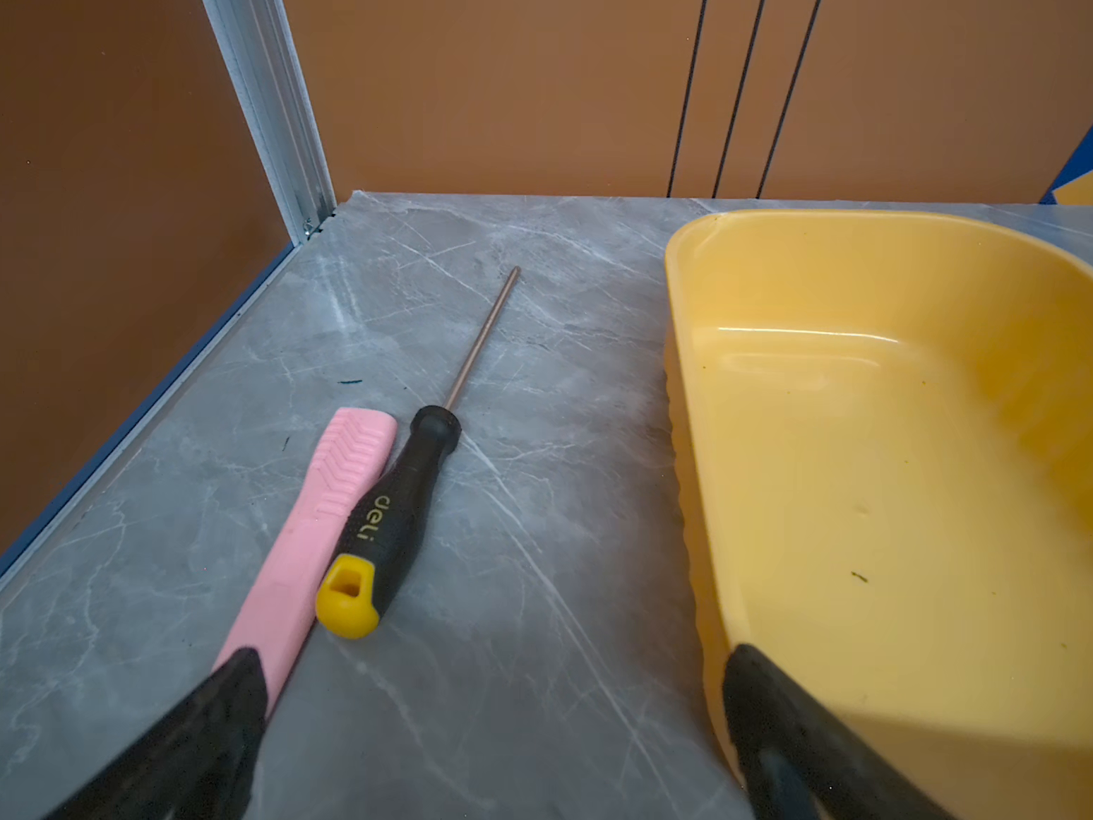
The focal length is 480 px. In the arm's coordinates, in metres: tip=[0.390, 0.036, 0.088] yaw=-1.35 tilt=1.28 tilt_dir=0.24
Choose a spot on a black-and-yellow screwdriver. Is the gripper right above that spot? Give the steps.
Black-and-yellow screwdriver: at (394, 515)
Where the gripper would land: (503, 771)
Error right in the image ≈ -0.039 m
Error up in the image ≈ 0.069 m
Image right, in the arm's axes = (cos(yaw), sin(yaw)) = (cos(-1.35), sin(-1.35)) = (0.219, -0.976)
Image up, in the arm's axes = (-sin(yaw), cos(yaw)) = (0.976, 0.219)
Move = error right * image right + error up * image up = -0.039 * (0.219, -0.976) + 0.069 * (0.976, 0.219) = (0.059, 0.053) m
Goal = tip + move = (0.390, 0.036) + (0.059, 0.053) = (0.449, 0.089) m
Distance to move = sqrt(0.059^2 + 0.053^2) = 0.079 m
Lined up (within 0.02 m)? 0.079 >= 0.02, so no
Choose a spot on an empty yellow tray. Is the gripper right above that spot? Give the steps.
Empty yellow tray: at (863, 501)
Where the gripper would land: (503, 771)
Error right in the image ≈ 0.149 m
Error up in the image ≈ 0.080 m
Image right, in the arm's axes = (cos(yaw), sin(yaw)) = (cos(-1.35), sin(-1.35)) = (0.219, -0.976)
Image up, in the arm's axes = (-sin(yaw), cos(yaw)) = (0.976, 0.219)
Move = error right * image right + error up * image up = 0.149 * (0.219, -0.976) + 0.080 * (0.976, 0.219) = (0.111, -0.128) m
Goal = tip + move = (0.390, 0.036) + (0.111, -0.128) = (0.501, -0.092) m
Distance to move = sqrt(0.111^2 + (-0.128)^2) = 0.169 m
Lined up (within 0.02 m)? 0.169 >= 0.02, so no
